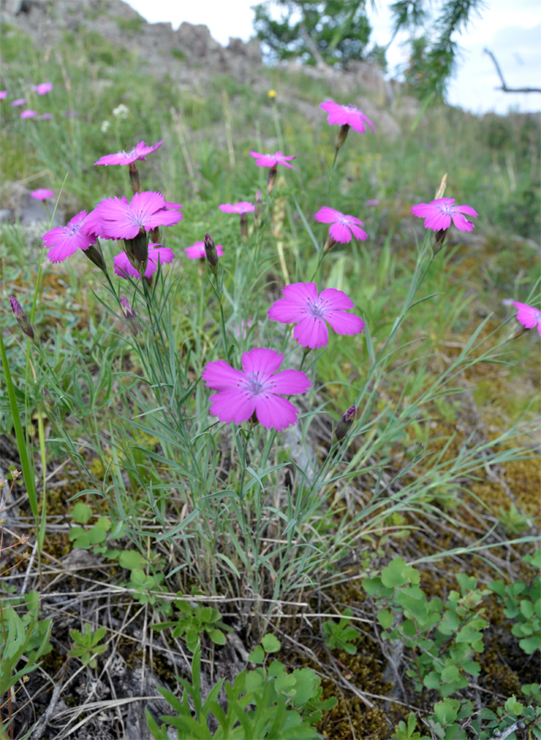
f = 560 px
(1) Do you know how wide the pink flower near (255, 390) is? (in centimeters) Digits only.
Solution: 2.9
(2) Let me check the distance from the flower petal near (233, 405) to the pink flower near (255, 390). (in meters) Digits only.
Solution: 0.011
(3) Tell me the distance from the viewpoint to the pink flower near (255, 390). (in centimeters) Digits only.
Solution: 16.4
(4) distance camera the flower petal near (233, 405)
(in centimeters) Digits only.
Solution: 15.5
